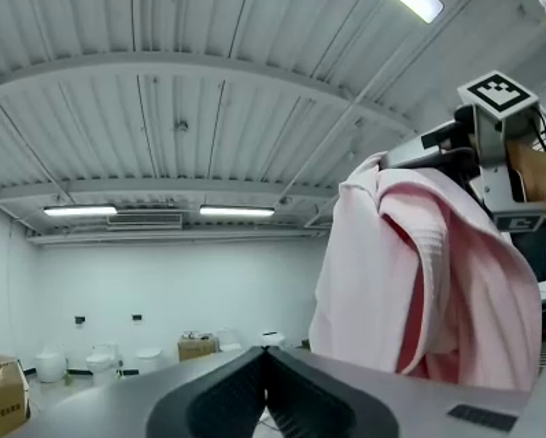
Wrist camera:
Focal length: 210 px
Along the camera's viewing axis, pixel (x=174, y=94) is 1.6 m out.
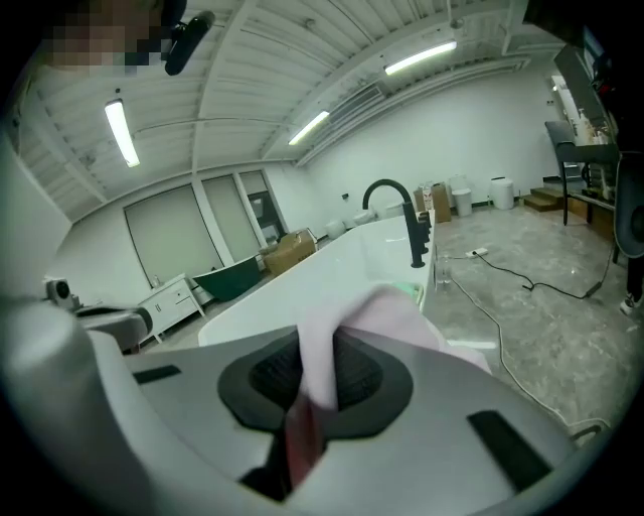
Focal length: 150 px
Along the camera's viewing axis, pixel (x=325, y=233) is 4.9 m out.
